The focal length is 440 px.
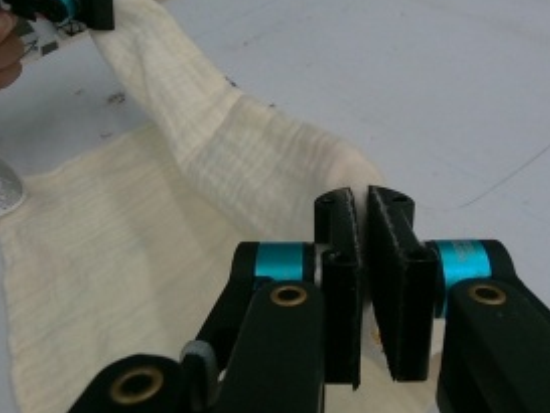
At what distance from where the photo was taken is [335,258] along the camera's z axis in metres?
0.08

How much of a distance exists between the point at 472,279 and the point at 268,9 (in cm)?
43.5

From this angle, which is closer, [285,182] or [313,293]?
[313,293]

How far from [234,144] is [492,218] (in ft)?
0.44

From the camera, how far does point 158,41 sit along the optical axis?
0.844 feet

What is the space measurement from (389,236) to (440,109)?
21.6 centimetres

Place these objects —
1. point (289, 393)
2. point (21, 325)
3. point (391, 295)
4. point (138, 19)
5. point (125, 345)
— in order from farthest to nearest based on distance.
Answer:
point (138, 19)
point (21, 325)
point (125, 345)
point (391, 295)
point (289, 393)

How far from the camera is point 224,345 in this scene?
0.07 meters

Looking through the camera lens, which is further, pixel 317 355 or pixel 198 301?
pixel 198 301

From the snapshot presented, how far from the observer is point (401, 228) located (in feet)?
0.29

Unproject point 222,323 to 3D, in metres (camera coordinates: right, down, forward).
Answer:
(-0.009, 0.020, 0.075)

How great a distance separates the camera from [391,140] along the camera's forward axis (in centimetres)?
26.7

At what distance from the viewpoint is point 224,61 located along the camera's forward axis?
0.40 m

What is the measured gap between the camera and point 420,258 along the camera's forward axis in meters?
0.08

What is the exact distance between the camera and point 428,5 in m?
0.37

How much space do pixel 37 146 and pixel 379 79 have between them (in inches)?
11.09

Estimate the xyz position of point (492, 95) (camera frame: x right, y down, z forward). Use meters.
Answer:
(0.140, -0.071, 0.271)

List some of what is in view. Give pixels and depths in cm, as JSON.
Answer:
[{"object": "cloth", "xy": [190, 218], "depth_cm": 26.7}]
